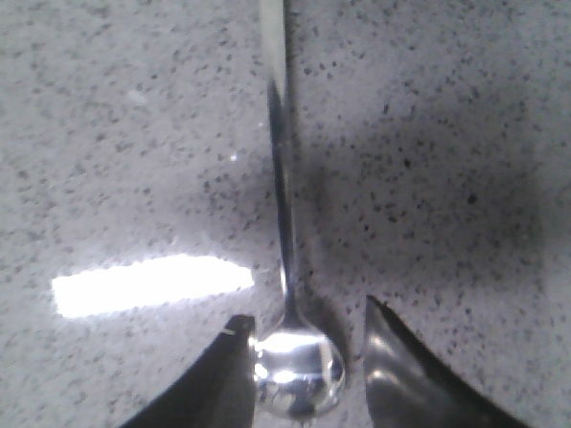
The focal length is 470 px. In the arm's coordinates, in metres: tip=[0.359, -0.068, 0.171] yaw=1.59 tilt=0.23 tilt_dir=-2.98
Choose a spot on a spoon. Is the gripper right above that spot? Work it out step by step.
Spoon: at (299, 372)
Spot straight below the gripper: (318, 282)
Gap right in the image ≈ -0.008 m
Gap up in the image ≈ -0.035 m
Image right, in the arm's axes = (cos(yaw), sin(yaw)) = (cos(1.59), sin(1.59)) = (-0.019, 1.000)
Image up, in the arm's axes = (-sin(yaw), cos(yaw)) = (-1.000, -0.019)
Move = gap right × image right + gap up × image up = -0.008 × (-0.019, 1.000) + (-0.035) × (-1.000, -0.019) = (0.035, -0.007) m
Goal = tip + move = (0.359, -0.068) + (0.035, -0.007) = (0.394, -0.075) m
Length of the move = √(0.035² + (-0.007)²) = 0.036 m
Lined up (within 0.02 m)? 0.036 ≥ 0.02, so no
